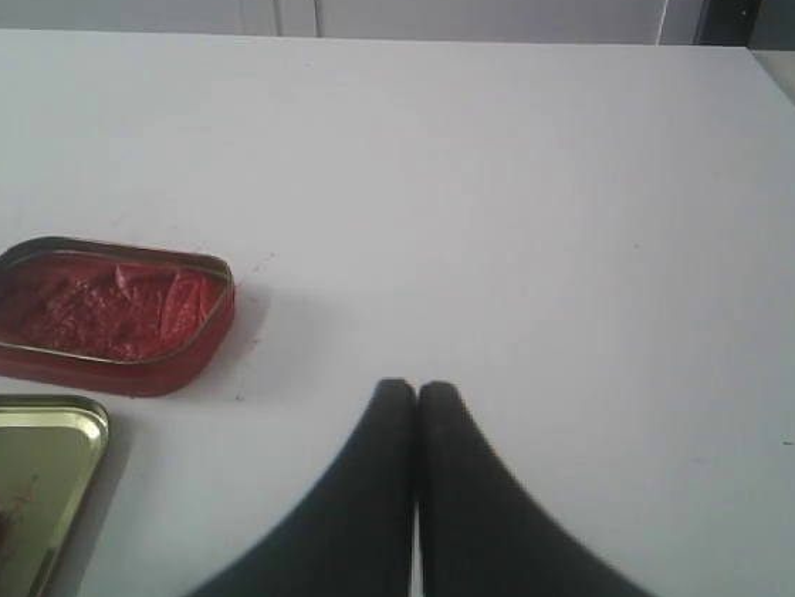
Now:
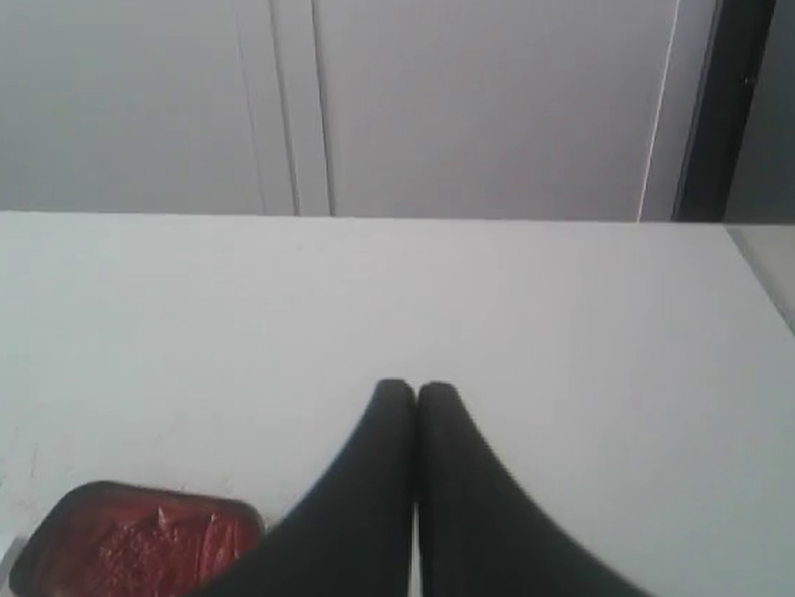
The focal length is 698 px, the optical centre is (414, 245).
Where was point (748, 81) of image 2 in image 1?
out of view
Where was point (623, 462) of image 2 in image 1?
[635, 244]
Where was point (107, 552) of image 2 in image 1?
[56, 305]
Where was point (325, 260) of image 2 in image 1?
[312, 73]
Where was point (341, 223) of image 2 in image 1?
[330, 44]
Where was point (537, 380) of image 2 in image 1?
[541, 175]
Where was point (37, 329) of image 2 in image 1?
out of view
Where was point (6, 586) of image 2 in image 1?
out of view
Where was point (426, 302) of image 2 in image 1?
[421, 109]
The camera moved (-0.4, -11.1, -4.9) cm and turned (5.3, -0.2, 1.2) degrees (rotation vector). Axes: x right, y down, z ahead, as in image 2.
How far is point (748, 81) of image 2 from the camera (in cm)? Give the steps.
Same point in image 1: out of view, so can't triangulate
Depth by eye ≈ 94.7 cm
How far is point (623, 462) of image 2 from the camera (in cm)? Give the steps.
Same point in image 1: (635, 244)
Lens distortion: small
With the camera's turn undone = (635, 244) rotated by (-5.3, 0.2, -1.2) degrees = (639, 304)
Parallax in y = 304 - 462 = -158 px
Pixels from centre = 304 - 245 = 59 px
Depth = (focal length × move down - pixels from centre × move ahead) / parallax = (698 × (-11.1) - 59 × (-4.9)) / (-158) = (-7747.8 - (-289.1)) / (-158) = -7458.7 / (-158) = 47.2 cm
